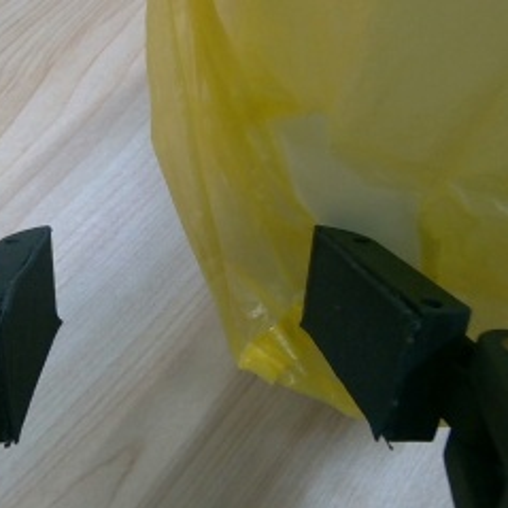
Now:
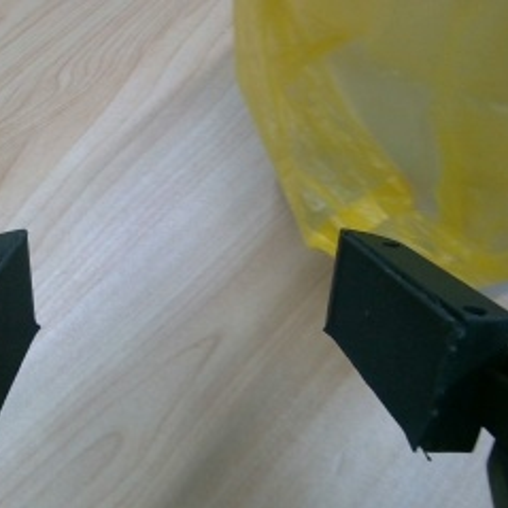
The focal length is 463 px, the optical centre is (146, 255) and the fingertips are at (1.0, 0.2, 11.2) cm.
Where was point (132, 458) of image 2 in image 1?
out of view
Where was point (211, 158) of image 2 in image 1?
[131, 201]
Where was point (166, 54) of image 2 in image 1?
[80, 66]
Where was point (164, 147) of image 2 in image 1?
[74, 186]
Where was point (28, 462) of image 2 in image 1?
out of view
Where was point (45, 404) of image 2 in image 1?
out of view
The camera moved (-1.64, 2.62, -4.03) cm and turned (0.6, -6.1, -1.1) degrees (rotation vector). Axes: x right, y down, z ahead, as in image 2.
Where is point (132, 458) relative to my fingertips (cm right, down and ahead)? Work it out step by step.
Match in image 1: out of view, so can't triangulate
Depth by eye ≈ 15.4 cm
Right of the camera = (x − centre x) × depth / focal length = (132 − 146) × 15.4 / 463 = -0.5 cm
Down from the camera = (y − centre y) × depth / focal length = (458 − 255) × 15.4 / 463 = 6.8 cm
From the fingertips = (right, down, depth) − fingertips = (-0.5, 6.8, 15.4) − (1.0, 0.2, 11.2) = (-1.5, 6.6, 4.2) cm
Would closing now pinch that exact spot? no
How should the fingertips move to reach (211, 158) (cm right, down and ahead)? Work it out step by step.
Match in image 1: (131, 201)
Lens distortion: small
Corrected for the turn = (131, 201) rotated by (-0.6, 6.1, 1.1) degrees = (181, 206)
Disparity in y = 206 − 158 = 48 px
Pixels from centre = 206 − 255 = -49 px
Depth = (focal length × move down − pixels from centre × move ahead) / disparity = (463 × 2.62 − (-49) × (-4.03)) / 48 = (1213.06 − 197.47) / 48 = 1015.59 / 48 = 21.2 cm
Right of the camera = (x − centre x) × depth / focal length = (211 − 146) × 21.2 / 463 = 3.0 cm
Down from the camera = (y − centre y) × depth / focal length = (158 − 255) × 21.2 / 463 = -4.4 cm
From the fingertips = (right, down, depth) − fingertips = (3.0, -4.4, 21.2) − (1.0, 0.2, 11.2) = (2.0, -4.6, 10.0) cm
Would closing now pinch that exact spot? no
